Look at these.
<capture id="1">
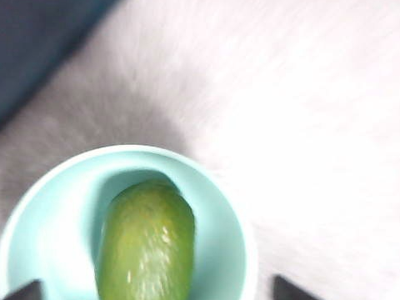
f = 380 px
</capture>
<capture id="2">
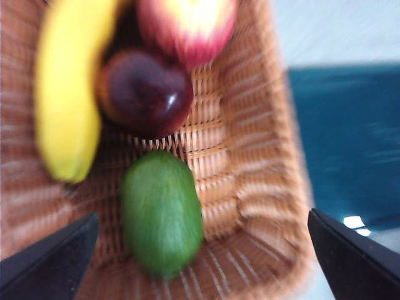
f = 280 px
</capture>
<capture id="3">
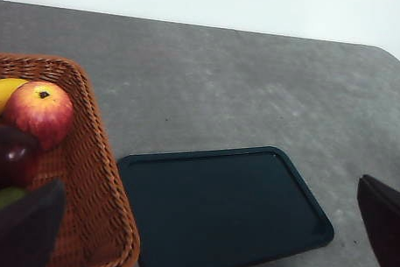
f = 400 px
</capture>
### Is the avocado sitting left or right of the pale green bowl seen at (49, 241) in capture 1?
right

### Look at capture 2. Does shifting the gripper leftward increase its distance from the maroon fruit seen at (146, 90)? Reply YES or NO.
NO

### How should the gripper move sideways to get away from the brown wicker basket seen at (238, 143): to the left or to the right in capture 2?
left

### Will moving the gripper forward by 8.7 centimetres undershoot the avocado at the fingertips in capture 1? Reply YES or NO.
NO

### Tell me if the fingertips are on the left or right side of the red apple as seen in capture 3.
right

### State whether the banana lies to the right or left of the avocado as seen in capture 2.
left

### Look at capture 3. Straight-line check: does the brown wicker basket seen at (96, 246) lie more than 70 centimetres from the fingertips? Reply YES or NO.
NO

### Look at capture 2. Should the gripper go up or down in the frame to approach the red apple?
up

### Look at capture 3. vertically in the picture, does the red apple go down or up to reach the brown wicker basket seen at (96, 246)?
down

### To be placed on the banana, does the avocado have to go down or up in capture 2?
up

